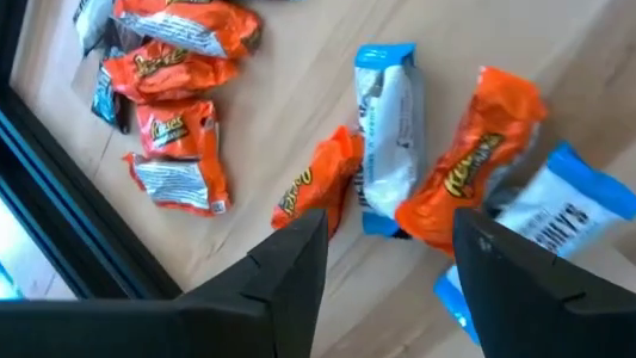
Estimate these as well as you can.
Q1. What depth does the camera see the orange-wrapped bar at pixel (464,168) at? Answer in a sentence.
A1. The depth is 15.6 centimetres.

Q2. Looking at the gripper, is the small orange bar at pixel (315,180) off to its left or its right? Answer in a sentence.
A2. The answer is left.

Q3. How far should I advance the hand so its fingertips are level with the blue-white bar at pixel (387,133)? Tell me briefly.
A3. 6.7 centimetres in the pointing direction.

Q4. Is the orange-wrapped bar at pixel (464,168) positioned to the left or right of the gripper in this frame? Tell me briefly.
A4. Should be right.

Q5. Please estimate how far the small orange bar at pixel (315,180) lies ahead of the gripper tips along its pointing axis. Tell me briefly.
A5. Approx. 6.7 centimetres.

